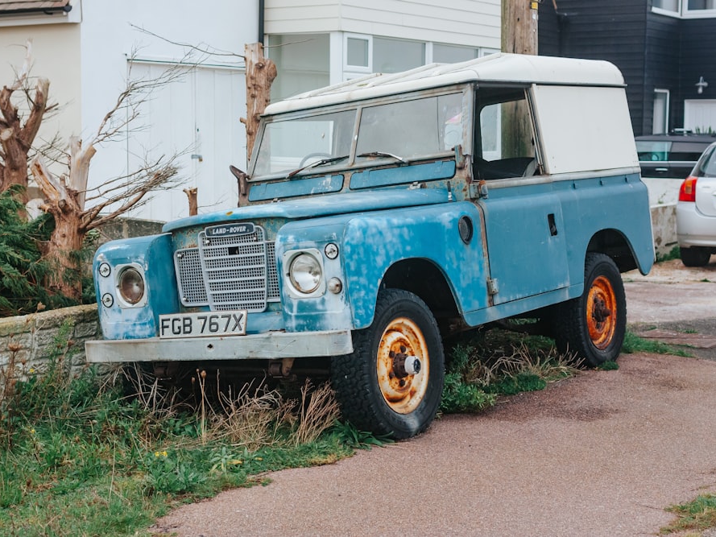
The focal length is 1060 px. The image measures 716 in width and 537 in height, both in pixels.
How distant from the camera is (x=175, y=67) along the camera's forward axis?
13537 millimetres

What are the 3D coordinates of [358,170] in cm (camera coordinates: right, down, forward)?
(0, -67, 721)

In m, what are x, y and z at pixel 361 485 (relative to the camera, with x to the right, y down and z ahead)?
(0.02, 1.07, 5.26)

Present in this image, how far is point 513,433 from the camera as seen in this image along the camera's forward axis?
6355 mm

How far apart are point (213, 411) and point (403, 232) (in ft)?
5.06

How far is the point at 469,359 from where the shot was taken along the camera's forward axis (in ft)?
25.6

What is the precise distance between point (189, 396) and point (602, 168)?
12.3 feet

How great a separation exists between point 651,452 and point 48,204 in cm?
457

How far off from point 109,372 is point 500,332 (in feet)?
11.4

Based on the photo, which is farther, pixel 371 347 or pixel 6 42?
pixel 6 42

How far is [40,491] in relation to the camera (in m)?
5.25

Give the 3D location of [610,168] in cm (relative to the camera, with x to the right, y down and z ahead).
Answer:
(202, -80, 853)

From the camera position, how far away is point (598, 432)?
20.9 feet

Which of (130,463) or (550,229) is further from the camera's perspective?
(550,229)

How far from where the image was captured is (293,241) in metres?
5.83

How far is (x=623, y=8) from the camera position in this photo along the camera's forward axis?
80.1ft

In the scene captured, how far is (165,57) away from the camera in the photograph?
45.3 ft

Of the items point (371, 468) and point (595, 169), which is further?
point (595, 169)

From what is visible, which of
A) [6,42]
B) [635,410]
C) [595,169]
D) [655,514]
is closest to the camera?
[655,514]

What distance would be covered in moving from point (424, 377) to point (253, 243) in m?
1.30

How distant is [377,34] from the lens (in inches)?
614

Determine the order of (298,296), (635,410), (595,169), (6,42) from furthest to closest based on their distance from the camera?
(6,42) → (595,169) → (635,410) → (298,296)

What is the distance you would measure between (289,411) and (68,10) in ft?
26.0
